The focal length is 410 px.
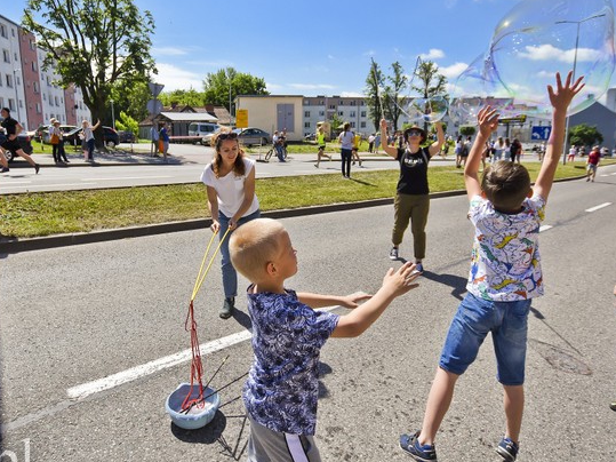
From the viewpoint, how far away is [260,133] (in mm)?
38309

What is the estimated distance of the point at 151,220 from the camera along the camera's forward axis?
25.3 ft

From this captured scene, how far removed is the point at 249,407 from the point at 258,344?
0.29m

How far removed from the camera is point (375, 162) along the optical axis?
26.8 meters

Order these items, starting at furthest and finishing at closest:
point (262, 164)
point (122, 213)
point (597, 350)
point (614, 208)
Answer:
point (262, 164) → point (614, 208) → point (122, 213) → point (597, 350)

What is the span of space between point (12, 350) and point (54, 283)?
5.36 feet

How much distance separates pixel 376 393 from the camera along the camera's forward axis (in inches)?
129

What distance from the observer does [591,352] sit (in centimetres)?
421

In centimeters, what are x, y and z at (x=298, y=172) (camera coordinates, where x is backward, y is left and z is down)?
(-1779, 46, -262)

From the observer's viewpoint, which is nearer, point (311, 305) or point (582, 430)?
point (311, 305)

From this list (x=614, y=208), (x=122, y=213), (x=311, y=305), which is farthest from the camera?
(x=614, y=208)

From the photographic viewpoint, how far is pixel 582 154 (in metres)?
58.8

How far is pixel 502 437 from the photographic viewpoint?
2921mm

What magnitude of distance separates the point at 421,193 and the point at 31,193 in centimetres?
842

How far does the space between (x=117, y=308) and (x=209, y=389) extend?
184 cm

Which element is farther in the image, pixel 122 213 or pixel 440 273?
pixel 122 213

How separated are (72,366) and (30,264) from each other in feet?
9.69

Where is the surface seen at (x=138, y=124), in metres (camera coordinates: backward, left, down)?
(-67.24, 29.60, -18.69)

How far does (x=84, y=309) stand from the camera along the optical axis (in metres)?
4.22

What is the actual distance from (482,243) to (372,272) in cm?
353

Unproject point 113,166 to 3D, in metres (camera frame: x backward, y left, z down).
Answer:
(-17.52, 8.85, -2.94)

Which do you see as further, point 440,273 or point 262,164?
point 262,164

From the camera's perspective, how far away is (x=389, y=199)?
486 inches
